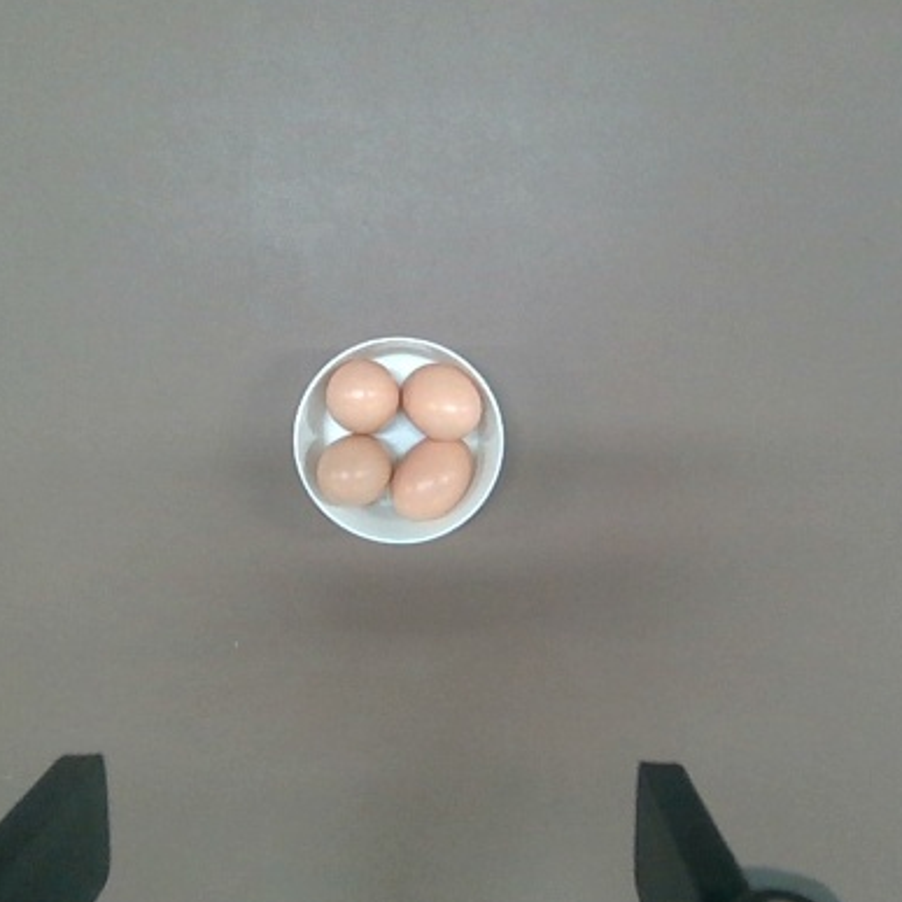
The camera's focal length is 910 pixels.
Need to align with the top egg at (364, 388): what's my horizontal and vertical correction, in cm? Roughly 2.7 cm left and 5.8 cm up.
Is the bowl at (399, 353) on the gripper's line, within 3.4 cm? Return a boolean. False
how far do I still have to push forward to be even with the top egg at (364, 388)
Give it in cm. I'd say 34.9 cm.
how far do the fingers have to go forward to get to the bowl
Give it in cm. It's 38.8 cm.
